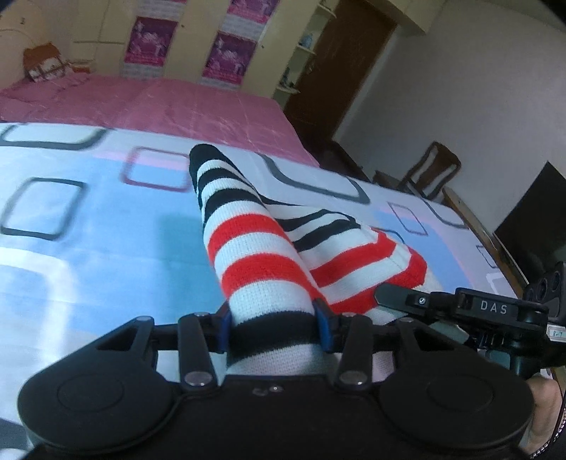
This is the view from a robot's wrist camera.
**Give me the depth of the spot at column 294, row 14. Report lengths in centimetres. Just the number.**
170.2

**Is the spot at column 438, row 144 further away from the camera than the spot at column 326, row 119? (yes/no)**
No

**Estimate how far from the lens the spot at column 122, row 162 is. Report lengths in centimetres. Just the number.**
32.9

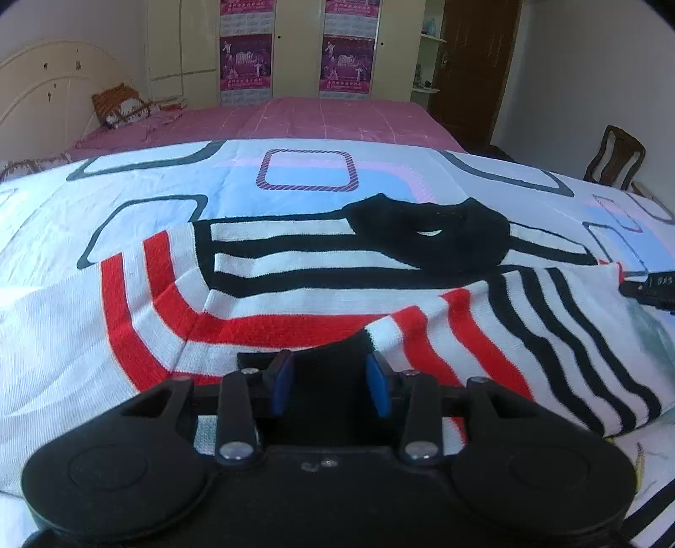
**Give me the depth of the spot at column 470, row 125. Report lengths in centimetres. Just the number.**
270.3

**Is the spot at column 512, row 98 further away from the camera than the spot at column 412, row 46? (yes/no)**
Yes

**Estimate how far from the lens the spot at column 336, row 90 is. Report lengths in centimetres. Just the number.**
203.5

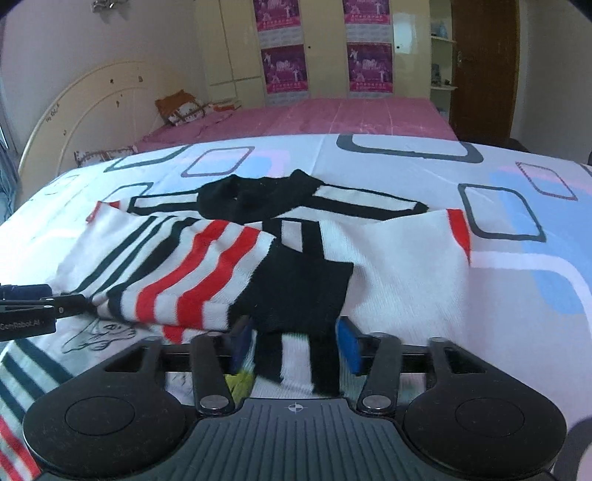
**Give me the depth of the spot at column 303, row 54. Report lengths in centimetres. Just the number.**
189.2

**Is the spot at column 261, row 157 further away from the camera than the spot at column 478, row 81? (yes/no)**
No

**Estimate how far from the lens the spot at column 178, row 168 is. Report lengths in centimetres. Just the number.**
44.0

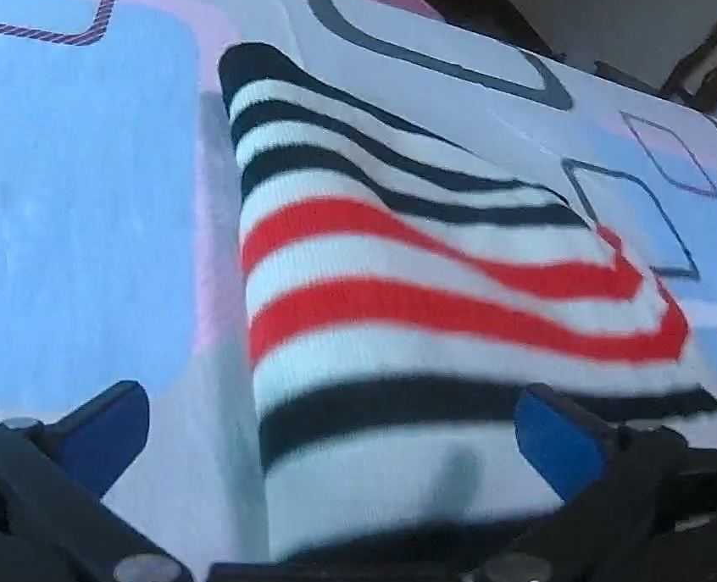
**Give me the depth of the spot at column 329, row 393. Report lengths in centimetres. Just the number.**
17.1

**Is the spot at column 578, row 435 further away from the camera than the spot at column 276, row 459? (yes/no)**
No

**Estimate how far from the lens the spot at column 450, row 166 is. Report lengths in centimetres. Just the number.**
29.4

